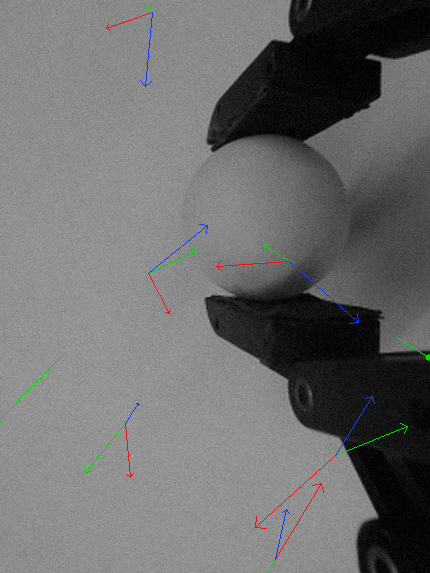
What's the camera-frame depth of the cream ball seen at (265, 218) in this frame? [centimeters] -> 7.7 centimeters
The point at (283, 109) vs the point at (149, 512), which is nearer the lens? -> the point at (283, 109)
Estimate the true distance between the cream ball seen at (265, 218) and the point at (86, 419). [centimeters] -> 15.3 centimeters
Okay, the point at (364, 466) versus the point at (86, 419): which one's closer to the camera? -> the point at (364, 466)
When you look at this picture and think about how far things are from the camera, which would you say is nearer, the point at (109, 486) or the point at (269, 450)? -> the point at (269, 450)
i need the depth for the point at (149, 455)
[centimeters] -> 17.1 centimeters
